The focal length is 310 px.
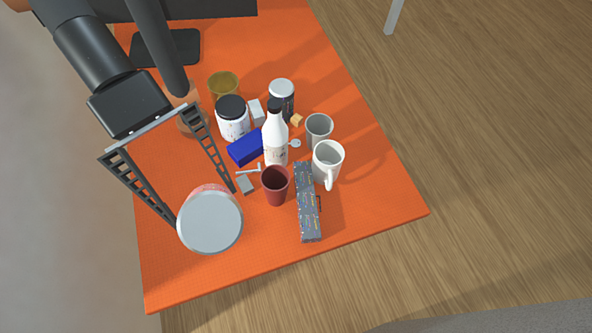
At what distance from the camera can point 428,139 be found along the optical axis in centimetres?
184.5

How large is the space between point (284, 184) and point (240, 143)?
0.166 metres

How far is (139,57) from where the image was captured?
0.966m

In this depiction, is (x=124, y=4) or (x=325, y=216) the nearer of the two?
(x=325, y=216)

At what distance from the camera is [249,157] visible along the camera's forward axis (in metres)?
0.788

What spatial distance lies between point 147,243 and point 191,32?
2.332 feet

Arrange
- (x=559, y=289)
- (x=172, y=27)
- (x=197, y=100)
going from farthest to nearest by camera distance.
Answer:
(x=559, y=289)
(x=172, y=27)
(x=197, y=100)

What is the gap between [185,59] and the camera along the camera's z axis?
38.15 inches

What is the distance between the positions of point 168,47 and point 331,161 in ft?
1.498

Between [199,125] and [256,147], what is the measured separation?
1.333ft

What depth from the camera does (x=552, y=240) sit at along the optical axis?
156.8 centimetres

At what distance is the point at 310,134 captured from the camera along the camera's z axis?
2.477 feet

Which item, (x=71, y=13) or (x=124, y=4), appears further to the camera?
(x=124, y=4)

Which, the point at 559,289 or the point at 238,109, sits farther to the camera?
the point at 559,289

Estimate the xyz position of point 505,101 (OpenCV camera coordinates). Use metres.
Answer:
(1.379, -0.428, 2.015)

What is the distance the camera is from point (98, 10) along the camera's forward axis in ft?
2.826

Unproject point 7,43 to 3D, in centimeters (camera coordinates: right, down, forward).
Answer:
(-77.3, -33.0, 82.2)

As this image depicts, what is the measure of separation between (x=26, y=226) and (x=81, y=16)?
0.602 meters

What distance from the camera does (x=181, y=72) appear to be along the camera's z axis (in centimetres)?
66.1

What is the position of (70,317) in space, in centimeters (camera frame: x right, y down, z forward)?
(-55.4, 37.0, 75.2)

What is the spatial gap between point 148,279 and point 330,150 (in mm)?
504

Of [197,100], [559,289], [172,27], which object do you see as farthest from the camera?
[559,289]

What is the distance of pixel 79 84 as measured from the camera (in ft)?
3.939
